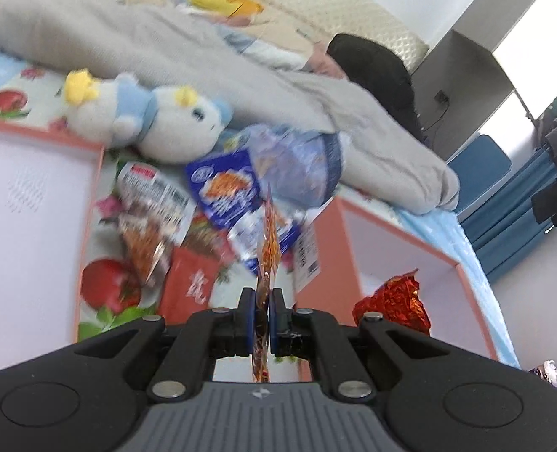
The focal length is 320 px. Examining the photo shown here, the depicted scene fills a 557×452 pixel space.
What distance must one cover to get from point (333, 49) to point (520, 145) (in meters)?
1.73

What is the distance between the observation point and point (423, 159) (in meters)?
0.92

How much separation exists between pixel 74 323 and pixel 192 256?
0.520 feet

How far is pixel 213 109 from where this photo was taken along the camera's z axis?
44.2 centimetres

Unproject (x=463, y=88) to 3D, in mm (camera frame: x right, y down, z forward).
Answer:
(1373, -1001, 1867)

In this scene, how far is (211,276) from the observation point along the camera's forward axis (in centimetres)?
35.9

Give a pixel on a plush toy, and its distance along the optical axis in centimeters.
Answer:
(162, 122), 38.4 centimeters

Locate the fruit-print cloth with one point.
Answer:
[107, 277]

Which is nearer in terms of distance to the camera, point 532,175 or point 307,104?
point 307,104

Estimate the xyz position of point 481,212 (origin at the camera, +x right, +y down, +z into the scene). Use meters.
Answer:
(1.751, -0.113, 2.316)

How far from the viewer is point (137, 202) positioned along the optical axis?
328mm

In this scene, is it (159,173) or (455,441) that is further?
(159,173)

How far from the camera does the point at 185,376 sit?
6.3cm

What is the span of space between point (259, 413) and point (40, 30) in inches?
25.75

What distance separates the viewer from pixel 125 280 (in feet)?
0.99

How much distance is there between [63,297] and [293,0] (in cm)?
187.5

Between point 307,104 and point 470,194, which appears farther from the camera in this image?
point 470,194

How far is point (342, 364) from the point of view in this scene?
71mm

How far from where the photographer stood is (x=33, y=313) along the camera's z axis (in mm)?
217
